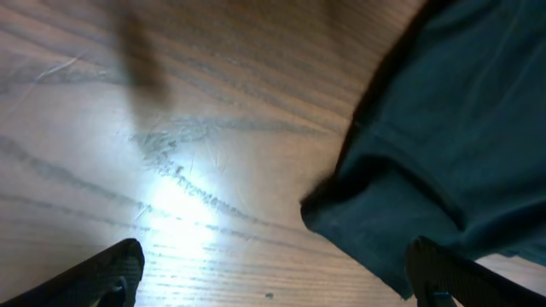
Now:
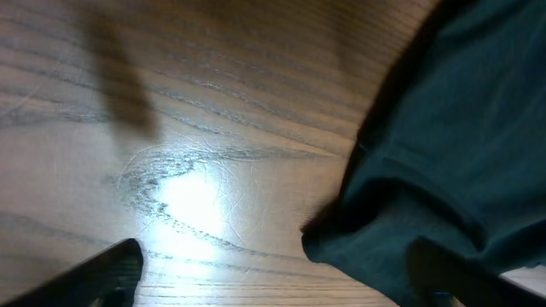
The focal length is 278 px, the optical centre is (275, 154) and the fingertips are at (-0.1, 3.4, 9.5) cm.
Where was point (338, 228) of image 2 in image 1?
[333, 200]
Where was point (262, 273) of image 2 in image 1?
[263, 242]
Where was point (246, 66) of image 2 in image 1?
[261, 45]
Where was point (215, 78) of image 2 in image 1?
[234, 54]
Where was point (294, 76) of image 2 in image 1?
[301, 57]
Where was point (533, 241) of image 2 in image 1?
[511, 230]
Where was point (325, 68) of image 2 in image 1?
[326, 53]
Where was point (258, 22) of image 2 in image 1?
[274, 9]
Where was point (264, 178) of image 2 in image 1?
[270, 149]
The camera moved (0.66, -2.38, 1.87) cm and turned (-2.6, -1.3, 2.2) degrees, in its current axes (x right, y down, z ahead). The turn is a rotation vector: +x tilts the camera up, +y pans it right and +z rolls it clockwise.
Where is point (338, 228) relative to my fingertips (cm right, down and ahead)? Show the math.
Same point in image 1: (333, 200)
Lens distortion: small
With the camera's turn undone = (333, 200) rotated by (2.6, 1.3, -2.2) degrees = (341, 185)
Parallax in y = 185 - 228 = -43 px
Pixels from centre = 185 - 154 = 31 px
Depth = (focal length * move down - pixels from centre * move ahead) / parallax = (278 * (-2.38) - 31 * 1.87) / (-43) = (-661.64 - 57.97) / (-43) = -719.61 / (-43) = 16.7 cm
Right of the camera = (x - centre x) * depth / focal length = (338 - 275) * 16.7 / 278 = 3.8 cm
Down from the camera = (y - centre y) * depth / focal length = (228 - 154) * 16.7 / 278 = 4.4 cm
Offset = (right, down, depth) - fingertips = (3.8, 4.4, 16.7) - (-0.1, 3.4, 9.5) = (3.9, 1.0, 7.2) cm
Between the fingers? no
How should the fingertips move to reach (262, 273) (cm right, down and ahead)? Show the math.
Same point in image 1: (263, 242)
Lens distortion: small
With the camera's turn undone = (263, 242) rotated by (2.6, 1.3, -2.2) degrees = (273, 229)
Parallax in y = 229 - 273 = -44 px
Pixels from centre = 229 - 154 = 75 px
Depth = (focal length * move down - pixels from centre * move ahead) / parallax = (278 * (-2.38) - 75 * 1.87) / (-44) = (-661.64 - 140.25) / (-44) = -801.89 / (-44) = 18.2 cm
Right of the camera = (x - centre x) * depth / focal length = (262 - 275) * 18.2 / 278 = -0.9 cm
Down from the camera = (y - centre y) * depth / focal length = (273 - 154) * 18.2 / 278 = 7.8 cm
Offset = (right, down, depth) - fingertips = (-0.9, 7.8, 18.2) - (-0.1, 3.4, 9.5) = (-0.8, 4.4, 8.7) cm
Between the fingers? no
